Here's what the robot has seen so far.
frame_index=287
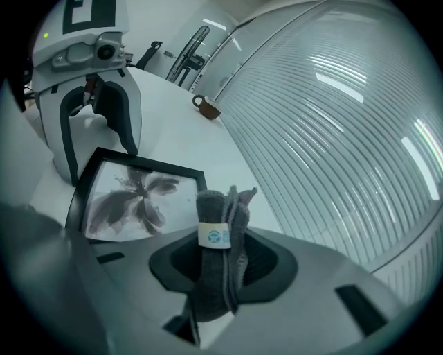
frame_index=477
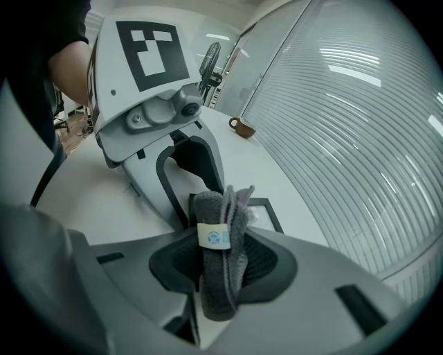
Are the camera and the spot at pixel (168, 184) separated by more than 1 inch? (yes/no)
yes
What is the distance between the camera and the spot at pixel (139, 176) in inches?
2.7 inches.
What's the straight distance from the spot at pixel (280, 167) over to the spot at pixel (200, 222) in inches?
That's roughly 17.4 inches.
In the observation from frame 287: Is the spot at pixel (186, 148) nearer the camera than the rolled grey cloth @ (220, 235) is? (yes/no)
no
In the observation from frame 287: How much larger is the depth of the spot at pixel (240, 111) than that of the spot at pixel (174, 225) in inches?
Around 15.4 inches, I think.
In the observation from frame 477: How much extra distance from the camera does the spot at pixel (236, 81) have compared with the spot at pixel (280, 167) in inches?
Just about 19.0 inches.
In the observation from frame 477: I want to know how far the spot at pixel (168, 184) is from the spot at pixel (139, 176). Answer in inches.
About 1.0 inches apart.
